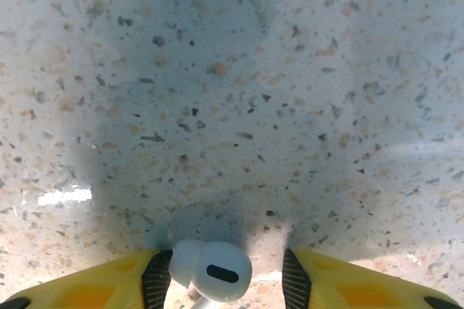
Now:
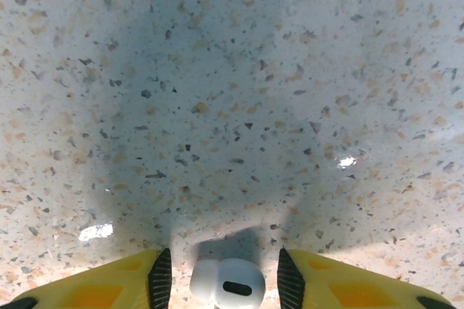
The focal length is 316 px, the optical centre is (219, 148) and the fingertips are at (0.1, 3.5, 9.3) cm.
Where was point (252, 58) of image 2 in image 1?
[286, 22]
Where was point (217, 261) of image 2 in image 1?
[203, 243]
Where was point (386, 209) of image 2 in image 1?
[387, 210]
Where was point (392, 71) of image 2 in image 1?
[429, 64]
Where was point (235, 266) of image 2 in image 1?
[222, 250]
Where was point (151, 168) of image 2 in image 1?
[149, 128]
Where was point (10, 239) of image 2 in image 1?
out of view
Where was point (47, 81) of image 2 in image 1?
[42, 4]
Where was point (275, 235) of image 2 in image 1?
[270, 222]
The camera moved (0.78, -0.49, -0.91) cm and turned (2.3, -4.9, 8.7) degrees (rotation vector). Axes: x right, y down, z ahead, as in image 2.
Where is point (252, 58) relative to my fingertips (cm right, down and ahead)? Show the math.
In image 1: (286, 22)
Lens distortion: small
Without the rotation = (286, 22) rotated by (-2.3, 4.9, -8.7) degrees = (294, 23)
Shift in x = 294 − 252 = 42 px
Pixels from centre = 294 − 219 = 75 px
Depth = (focal length × move right − pixels from centre × move ahead) ÷ shift = (316 × 0.78 − 75 × (-0.91)) ÷ 42 = (246.48 − (-68.25)) ÷ 42 = 314.73 ÷ 42 = 7.5 cm
Right of the camera = (x − centre x) × depth ÷ focal length = (252 − 219) × 7.5 ÷ 316 = 0.8 cm
Down from the camera = (y − centre y) × depth ÷ focal length = (58 − 148) × 7.5 ÷ 316 = -2.1 cm
From the fingertips = (right, down, depth) − fingertips = (0.8, -2.1, 7.5) − (0.1, 3.5, 9.3) = (0.7, -5.6, -1.8) cm
If I closed now, would that point be between the fingertips? no
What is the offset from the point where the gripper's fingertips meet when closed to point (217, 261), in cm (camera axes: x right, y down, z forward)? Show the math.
In image 1: (203, 243)
Lens distortion: small
Without the rotation = (203, 243) rotated by (-2.3, 4.9, -8.7) degrees = (246, 256)
Shift in x = 246 − 217 = 29 px
Pixels from centre = 246 − 219 = 27 px
Depth = (focal length × move right − pixels from centre × move ahead) ÷ shift = (316 × 0.78 − 27 × (-0.91)) ÷ 29 = (246.48 − (-24.57)) ÷ 29 = 271.05 ÷ 29 = 9.3 cm
Right of the camera = (x − centre x) × depth ÷ focal length = (217 − 219) × 9.3 ÷ 316 = -0.1 cm
Down from the camera = (y − centre y) × depth ÷ focal length = (261 − 148) × 9.3 ÷ 316 = 3.3 cm
From the fingertips = (right, down, depth) − fingertips = (-0.1, 3.3, 9.3) − (0.1, 3.5, 9.3) = (-0.2, -0.2, 0.0) cm
If I closed now, would that point be between the fingertips? yes
